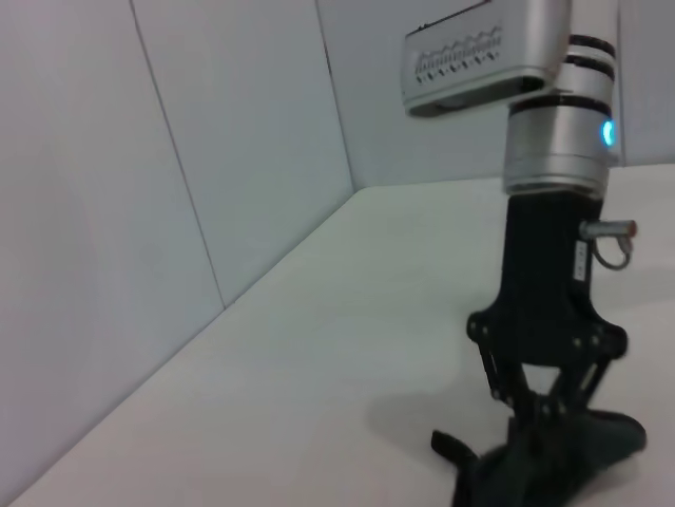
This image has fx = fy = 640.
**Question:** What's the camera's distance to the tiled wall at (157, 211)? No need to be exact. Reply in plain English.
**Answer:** The depth of the tiled wall at (157, 211) is 63 centimetres.

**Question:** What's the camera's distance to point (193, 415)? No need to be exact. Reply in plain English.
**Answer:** The depth of point (193, 415) is 54 centimetres.

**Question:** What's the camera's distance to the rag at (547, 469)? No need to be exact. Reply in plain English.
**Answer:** The depth of the rag at (547, 469) is 34 centimetres.

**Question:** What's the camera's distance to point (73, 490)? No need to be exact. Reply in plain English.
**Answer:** The depth of point (73, 490) is 48 centimetres.

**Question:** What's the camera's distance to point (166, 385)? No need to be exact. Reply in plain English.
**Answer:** The depth of point (166, 385) is 60 centimetres.

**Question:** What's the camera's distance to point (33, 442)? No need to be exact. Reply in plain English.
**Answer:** The depth of point (33, 442) is 51 centimetres.

